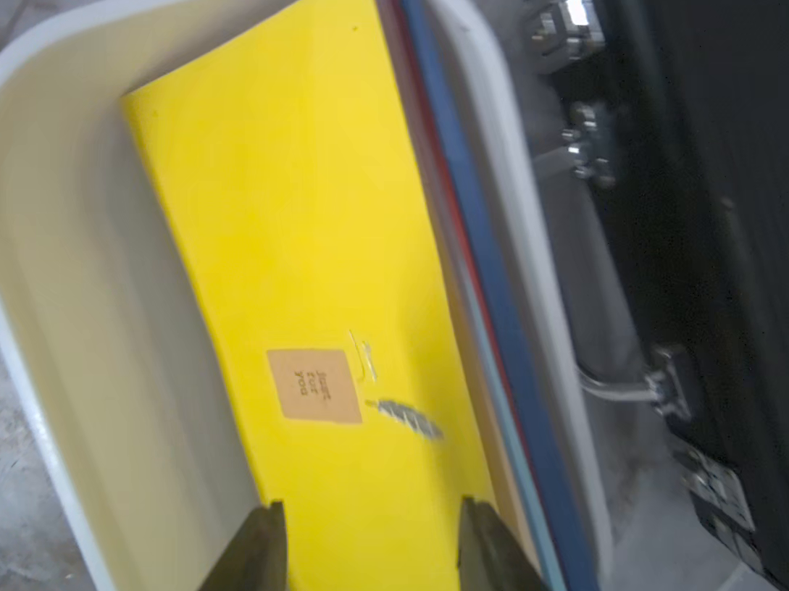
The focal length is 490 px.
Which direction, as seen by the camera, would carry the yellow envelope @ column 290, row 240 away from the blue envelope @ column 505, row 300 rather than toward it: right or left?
Left.
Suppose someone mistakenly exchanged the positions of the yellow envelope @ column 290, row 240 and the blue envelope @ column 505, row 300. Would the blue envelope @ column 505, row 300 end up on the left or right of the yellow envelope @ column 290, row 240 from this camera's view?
Left.
